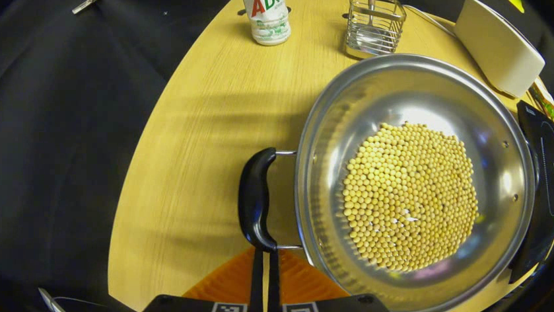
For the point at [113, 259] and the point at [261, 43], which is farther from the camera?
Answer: the point at [261, 43]
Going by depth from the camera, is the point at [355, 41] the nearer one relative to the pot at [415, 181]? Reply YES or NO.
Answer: NO
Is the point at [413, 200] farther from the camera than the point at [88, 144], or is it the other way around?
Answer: the point at [88, 144]
